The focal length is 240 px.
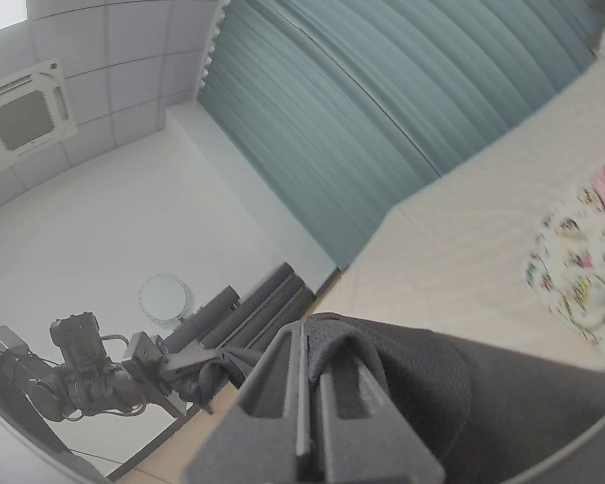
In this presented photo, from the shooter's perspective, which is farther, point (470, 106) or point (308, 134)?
point (308, 134)

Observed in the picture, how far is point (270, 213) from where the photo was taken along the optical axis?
2755 mm

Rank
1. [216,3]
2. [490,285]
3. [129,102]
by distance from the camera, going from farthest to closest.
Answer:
[129,102], [216,3], [490,285]

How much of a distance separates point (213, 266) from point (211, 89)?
210.4 cm

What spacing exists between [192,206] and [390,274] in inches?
97.42

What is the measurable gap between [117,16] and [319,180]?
2349 millimetres

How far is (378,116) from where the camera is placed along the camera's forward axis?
1627mm

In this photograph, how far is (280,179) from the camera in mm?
2703

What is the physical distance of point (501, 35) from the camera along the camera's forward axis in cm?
82.4

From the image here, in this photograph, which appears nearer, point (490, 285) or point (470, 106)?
point (490, 285)

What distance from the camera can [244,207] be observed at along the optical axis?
2.638 meters

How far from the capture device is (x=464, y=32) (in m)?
0.936

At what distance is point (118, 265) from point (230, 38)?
2598 mm

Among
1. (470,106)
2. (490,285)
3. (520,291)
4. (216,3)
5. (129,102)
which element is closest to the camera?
(520,291)

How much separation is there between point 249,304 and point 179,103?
8.541 ft

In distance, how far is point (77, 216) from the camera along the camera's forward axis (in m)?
2.044

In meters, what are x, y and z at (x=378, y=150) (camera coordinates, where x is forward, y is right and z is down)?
(1.801, 0.615, -0.719)

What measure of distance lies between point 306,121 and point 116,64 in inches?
74.05

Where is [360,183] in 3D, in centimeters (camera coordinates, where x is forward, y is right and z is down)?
(210.8, 52.7, -51.1)

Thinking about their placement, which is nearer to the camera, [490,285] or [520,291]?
[520,291]

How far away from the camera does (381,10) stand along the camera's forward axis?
3.615 feet

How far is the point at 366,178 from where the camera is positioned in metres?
2.037

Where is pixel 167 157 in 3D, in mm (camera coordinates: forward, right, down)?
(2701, -1724, -1019)
